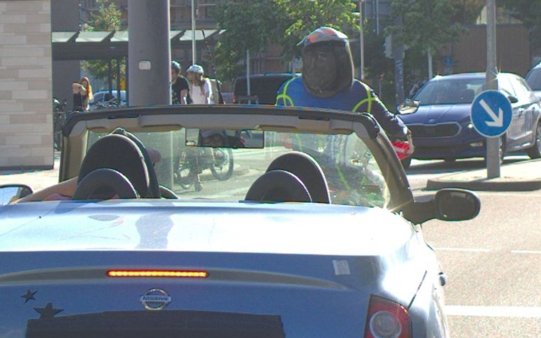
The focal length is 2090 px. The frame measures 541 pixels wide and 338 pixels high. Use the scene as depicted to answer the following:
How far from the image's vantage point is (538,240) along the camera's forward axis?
62.6 ft

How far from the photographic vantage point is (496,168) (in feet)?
93.0

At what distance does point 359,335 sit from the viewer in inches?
229

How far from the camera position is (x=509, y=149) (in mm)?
32096

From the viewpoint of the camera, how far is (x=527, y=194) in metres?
25.0

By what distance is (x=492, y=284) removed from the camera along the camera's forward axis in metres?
15.2

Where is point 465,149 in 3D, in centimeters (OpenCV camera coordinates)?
(299, -30, 3215)

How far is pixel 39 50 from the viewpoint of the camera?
3470 cm

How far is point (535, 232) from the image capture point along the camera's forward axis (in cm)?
1977

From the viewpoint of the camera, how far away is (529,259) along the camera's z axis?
1720cm

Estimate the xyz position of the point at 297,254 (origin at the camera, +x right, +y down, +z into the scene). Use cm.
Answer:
(7, 24, 593)

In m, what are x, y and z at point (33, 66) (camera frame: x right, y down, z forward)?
(-3.94, -1.69, 34.68)
